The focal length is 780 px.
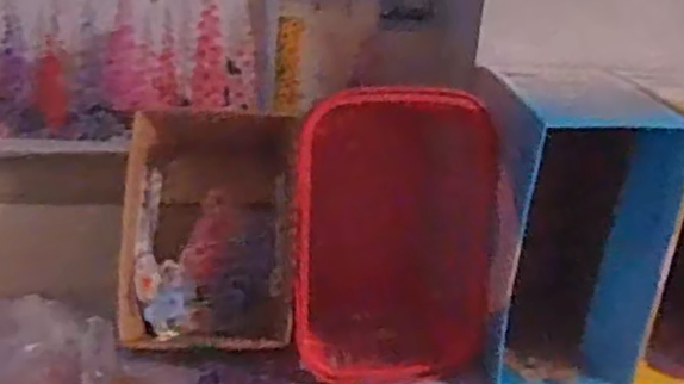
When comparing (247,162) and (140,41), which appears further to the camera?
(140,41)

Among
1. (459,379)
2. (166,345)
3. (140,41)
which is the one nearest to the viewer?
(166,345)

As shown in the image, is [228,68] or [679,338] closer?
[679,338]

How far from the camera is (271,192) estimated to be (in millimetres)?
629

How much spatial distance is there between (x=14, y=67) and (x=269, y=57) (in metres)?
0.219

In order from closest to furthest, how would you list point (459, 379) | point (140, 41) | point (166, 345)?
point (166, 345) < point (459, 379) < point (140, 41)

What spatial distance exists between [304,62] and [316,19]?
1.55 inches

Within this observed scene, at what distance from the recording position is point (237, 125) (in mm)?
619

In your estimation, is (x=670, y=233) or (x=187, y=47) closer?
(x=670, y=233)

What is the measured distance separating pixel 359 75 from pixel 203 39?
0.472 feet

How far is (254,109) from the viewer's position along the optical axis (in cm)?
72.3

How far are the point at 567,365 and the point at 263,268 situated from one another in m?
0.254

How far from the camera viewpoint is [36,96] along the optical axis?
2.261 ft

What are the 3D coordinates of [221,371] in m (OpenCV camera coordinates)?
(-0.091, 0.135, 0.594)

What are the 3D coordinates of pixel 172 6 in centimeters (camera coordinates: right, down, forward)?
(-14.9, -16.3, 68.8)

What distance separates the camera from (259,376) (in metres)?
0.601

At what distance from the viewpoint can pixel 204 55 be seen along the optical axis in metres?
0.702

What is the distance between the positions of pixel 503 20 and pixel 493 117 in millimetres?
117

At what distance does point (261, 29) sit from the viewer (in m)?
0.698

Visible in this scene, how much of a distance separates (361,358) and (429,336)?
0.194 feet

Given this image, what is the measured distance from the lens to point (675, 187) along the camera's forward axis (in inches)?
21.80

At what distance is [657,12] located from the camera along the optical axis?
0.681 metres

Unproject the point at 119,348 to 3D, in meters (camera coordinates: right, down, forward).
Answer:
(-0.153, 0.108, 0.543)
